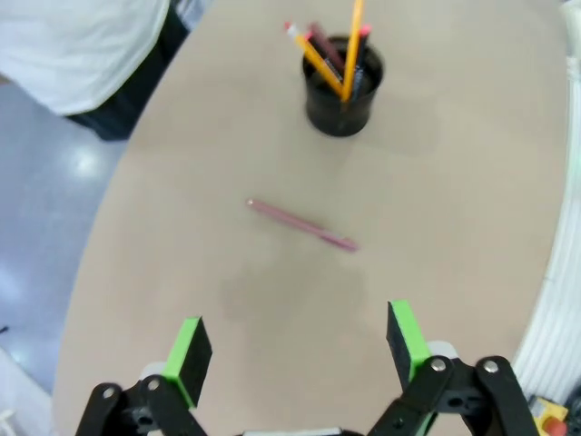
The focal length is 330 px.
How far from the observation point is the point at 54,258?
1.410 metres

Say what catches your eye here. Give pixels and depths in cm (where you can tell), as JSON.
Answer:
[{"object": "holder", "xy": [342, 95]}, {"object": "pen", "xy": [301, 224], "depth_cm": 38.0}]

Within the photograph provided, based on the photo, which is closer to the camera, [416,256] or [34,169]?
[416,256]

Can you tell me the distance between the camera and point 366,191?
0.384 m

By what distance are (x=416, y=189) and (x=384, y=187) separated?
0.040 metres

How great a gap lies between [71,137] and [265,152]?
1624 mm

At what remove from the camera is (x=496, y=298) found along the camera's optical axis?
1.171 feet

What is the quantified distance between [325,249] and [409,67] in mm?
273

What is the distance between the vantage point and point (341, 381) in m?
0.363

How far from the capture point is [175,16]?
1.960ft

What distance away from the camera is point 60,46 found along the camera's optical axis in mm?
375

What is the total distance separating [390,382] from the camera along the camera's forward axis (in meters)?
0.358

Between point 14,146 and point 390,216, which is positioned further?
point 14,146

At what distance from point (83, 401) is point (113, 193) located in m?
0.327

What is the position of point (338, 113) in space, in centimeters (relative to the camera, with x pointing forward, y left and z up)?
(33.5, -4.9, 11.9)

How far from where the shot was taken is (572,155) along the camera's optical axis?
491 mm

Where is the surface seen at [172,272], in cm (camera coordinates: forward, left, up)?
(39.2, 15.0, -5.9)

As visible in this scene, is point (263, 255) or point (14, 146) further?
point (14, 146)
